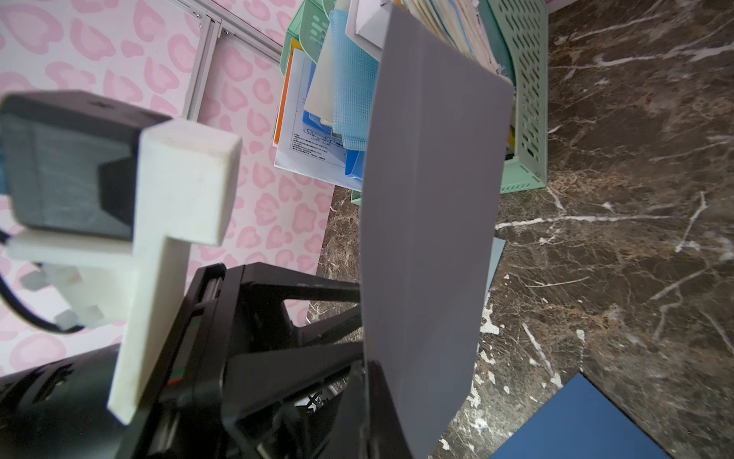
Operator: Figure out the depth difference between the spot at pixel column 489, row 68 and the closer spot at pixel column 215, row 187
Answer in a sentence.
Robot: It's 195 millimeters deeper.
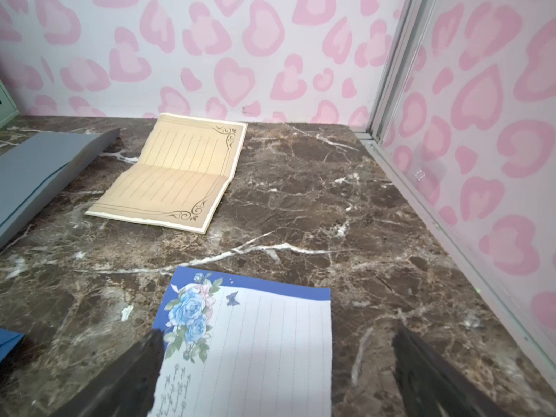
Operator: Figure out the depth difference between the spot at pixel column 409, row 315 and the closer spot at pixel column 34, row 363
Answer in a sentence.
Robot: It's 44 millimeters deeper.
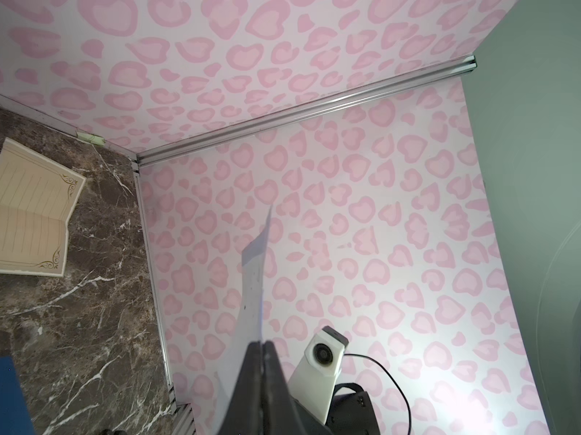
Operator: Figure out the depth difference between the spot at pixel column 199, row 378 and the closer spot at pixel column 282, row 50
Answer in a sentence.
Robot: It's 256 millimeters deeper.
